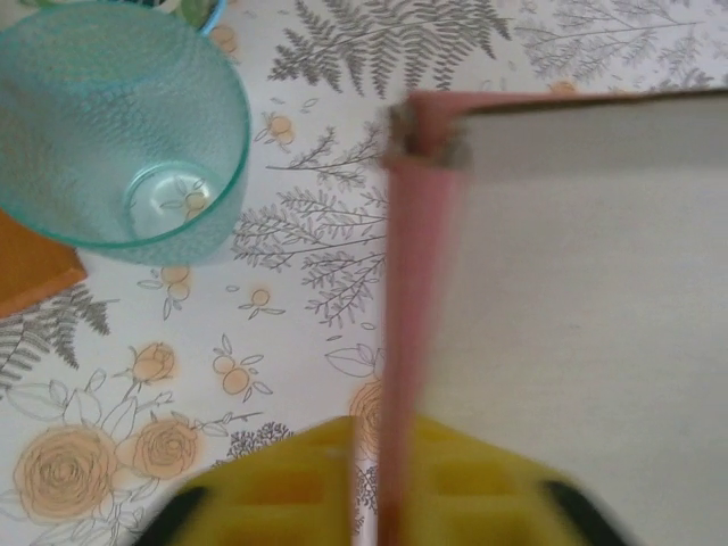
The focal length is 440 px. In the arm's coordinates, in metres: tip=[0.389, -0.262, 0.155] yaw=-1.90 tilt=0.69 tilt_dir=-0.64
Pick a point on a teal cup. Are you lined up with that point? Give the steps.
Teal cup: at (125, 110)
Where the gripper would land if it went straight down: (310, 396)
Offset right in the picture ~ -0.081 m
Offset up in the picture ~ 0.116 m
Picture right, in the arm's axes = (cos(yaw), sin(yaw)) = (cos(-1.90), sin(-1.90)) = (-0.323, -0.946)
Picture up, in the arm's axes = (-sin(yaw), cos(yaw)) = (0.946, -0.323)
Move = offset right * picture right + offset up * picture up = -0.081 * (-0.323, -0.946) + 0.116 * (0.946, -0.323) = (0.136, 0.039) m
New position = tip + move = (0.389, -0.262) + (0.136, 0.039) = (0.525, -0.223) m
Distance to move = sqrt(0.136**2 + 0.039**2) = 0.141 m
Lined up (within 0.02 m)? 0.141 >= 0.02, so no
